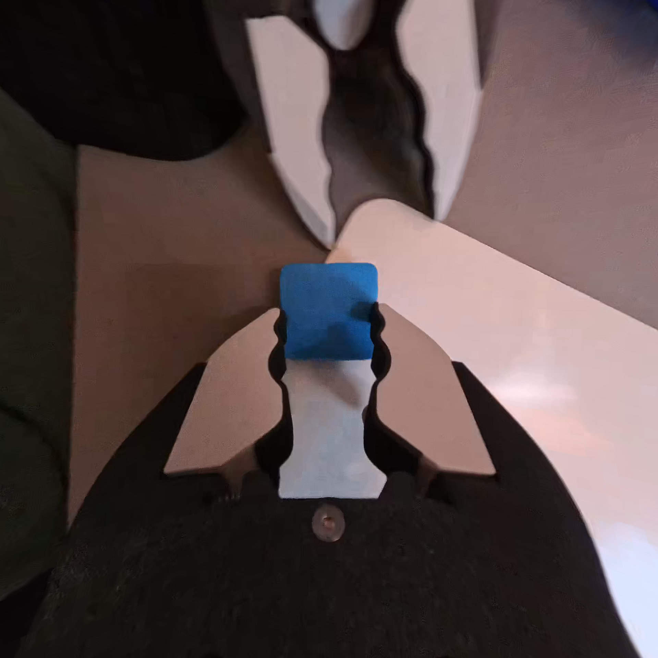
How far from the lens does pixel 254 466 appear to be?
6.7 cm

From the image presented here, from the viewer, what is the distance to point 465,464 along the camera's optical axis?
63mm

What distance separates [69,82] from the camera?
16.6 cm

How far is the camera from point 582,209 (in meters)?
0.15

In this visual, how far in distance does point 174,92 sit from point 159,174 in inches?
1.81

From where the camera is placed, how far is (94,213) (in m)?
0.18

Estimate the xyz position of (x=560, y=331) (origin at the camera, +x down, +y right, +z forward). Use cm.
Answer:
(0.1, 12.6, 15.0)

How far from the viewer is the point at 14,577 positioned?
0.15 metres

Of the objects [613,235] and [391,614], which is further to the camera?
[613,235]

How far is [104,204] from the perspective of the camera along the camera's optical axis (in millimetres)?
179

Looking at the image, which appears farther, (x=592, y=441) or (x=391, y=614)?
(x=592, y=441)

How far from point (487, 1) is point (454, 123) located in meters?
0.04

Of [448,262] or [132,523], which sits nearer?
[132,523]

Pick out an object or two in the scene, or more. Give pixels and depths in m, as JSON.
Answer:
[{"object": "eraser", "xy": [327, 309], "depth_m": 0.140}]

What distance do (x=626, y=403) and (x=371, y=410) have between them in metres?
0.16

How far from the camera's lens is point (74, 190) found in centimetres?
18.3

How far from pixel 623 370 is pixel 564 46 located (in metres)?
0.19

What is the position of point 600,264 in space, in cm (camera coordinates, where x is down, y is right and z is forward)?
(-3.5, 14.9, 15.1)
